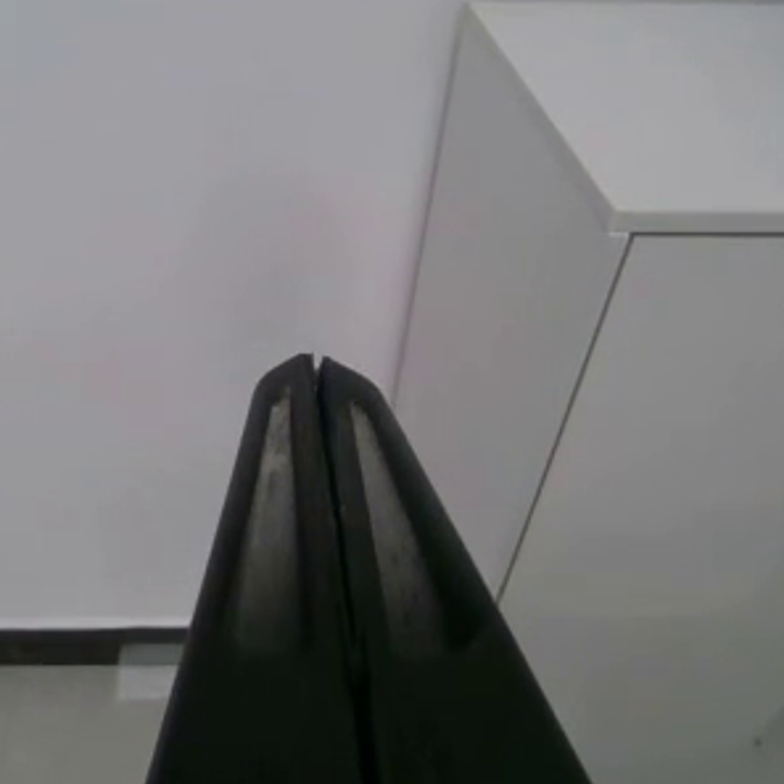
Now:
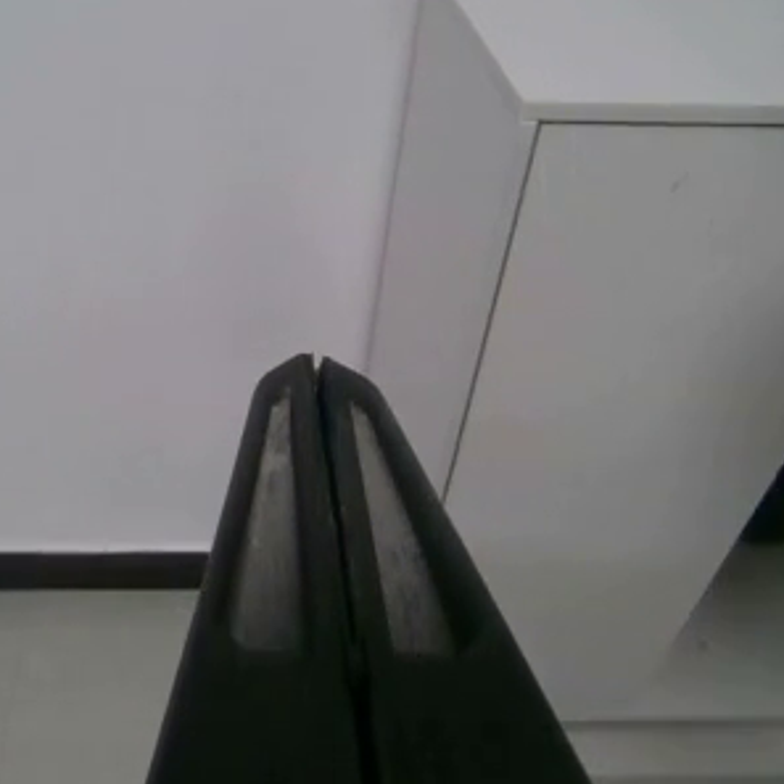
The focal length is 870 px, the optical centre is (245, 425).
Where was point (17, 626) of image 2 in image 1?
[0, 710]
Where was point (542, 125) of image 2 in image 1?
[635, 236]
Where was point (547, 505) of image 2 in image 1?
[605, 639]
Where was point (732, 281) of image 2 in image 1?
out of view
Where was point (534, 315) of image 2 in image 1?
[606, 449]
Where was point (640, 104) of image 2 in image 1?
[760, 211]
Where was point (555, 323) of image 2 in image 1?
[631, 456]
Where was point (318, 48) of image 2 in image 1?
[334, 100]
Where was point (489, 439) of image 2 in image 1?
[542, 577]
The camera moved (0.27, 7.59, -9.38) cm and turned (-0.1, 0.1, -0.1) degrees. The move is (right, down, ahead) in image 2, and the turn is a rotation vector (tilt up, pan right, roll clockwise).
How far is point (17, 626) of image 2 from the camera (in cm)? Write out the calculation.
Match in image 1: (0, 710)
Lens distortion: small
Without the rotation = (0, 710) rotated by (0.1, -0.1, 0.1) degrees = (-2, 708)
Shift in y = 708 - 626 = 82 px
Pixels from centre = 708 - 425 = 283 px
Depth = (focal length × move down - pixels from centre × move ahead) / shift = (870 × 7.59 - 283 × (-9.38)) / 82 = (6603.3 - (-2654.54)) / 82 = 9257.84 / 82 = 112.9 cm
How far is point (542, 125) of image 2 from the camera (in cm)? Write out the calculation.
Match in image 1: (635, 236)
Lens distortion: small
Without the rotation = (635, 236) rotated by (0.1, -0.1, 0.1) degrees = (634, 235)
Shift in y = 235 - 125 = 110 px
Pixels from centre = 235 - 425 = -190 px
Depth = (focal length × move down - pixels from centre × move ahead) / shift = (870 × 7.59 - (-190) × (-9.38)) / 110 = (6603.3 - 1782.2) / 110 = 4821.1 / 110 = 43.8 cm
